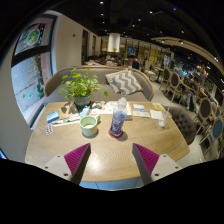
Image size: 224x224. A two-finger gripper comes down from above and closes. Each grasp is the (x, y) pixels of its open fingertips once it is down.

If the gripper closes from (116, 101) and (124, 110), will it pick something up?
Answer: Yes

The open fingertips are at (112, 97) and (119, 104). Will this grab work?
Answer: No

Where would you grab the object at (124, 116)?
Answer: [[114, 103], [130, 106]]

